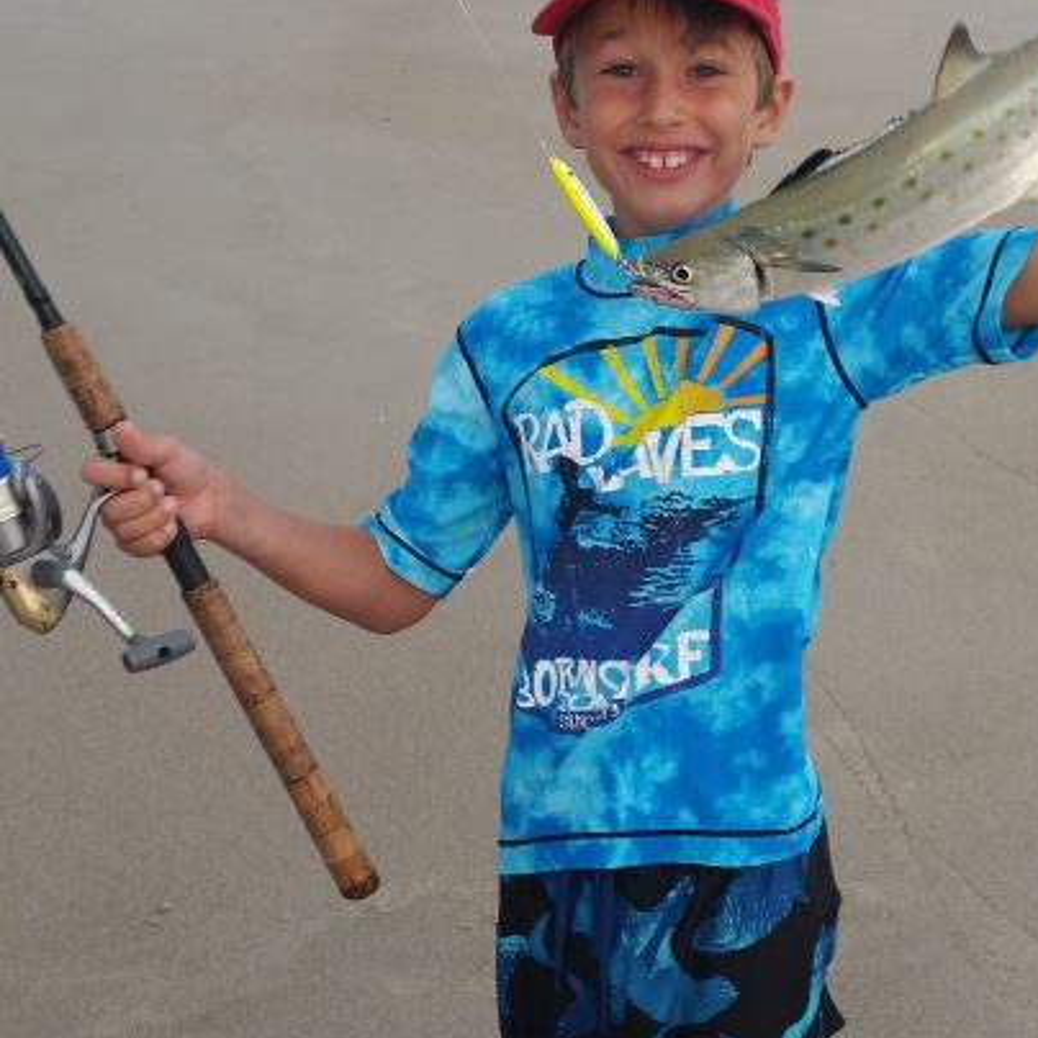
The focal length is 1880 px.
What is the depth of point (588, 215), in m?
1.860
